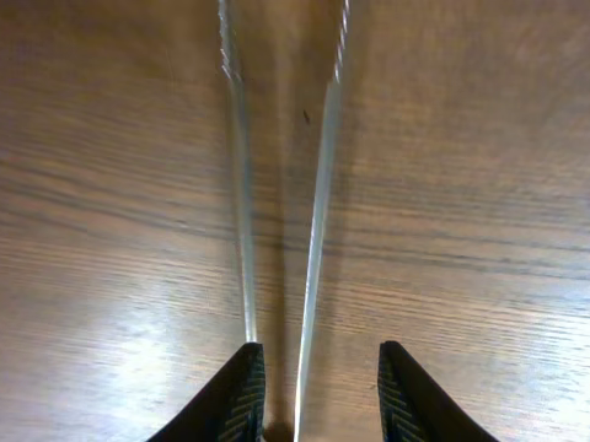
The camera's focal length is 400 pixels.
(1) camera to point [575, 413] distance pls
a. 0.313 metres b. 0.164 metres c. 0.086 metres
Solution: b.
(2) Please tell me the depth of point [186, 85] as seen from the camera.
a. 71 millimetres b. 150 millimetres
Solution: b.
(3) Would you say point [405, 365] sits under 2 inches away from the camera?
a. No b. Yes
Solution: a.
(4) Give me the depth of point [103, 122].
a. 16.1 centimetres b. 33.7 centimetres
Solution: a.
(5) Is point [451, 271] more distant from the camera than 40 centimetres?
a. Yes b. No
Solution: b.
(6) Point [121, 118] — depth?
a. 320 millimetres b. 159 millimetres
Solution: b.
